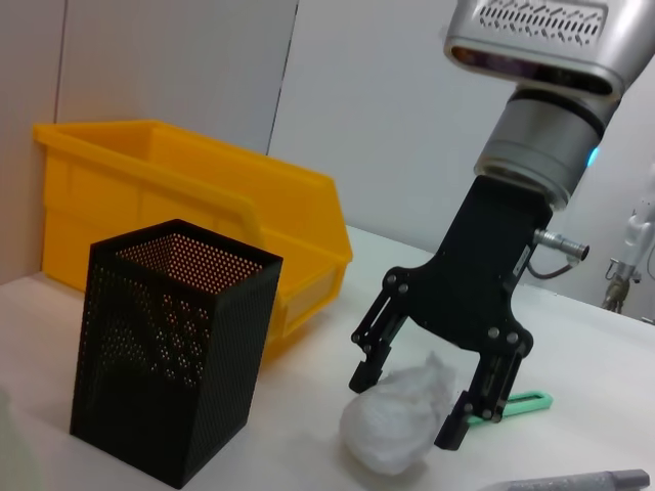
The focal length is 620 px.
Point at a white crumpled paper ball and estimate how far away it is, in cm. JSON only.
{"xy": [399, 425], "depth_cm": 33.6}
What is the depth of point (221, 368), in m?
0.31
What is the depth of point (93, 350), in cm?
31.4
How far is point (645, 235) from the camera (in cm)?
216.5
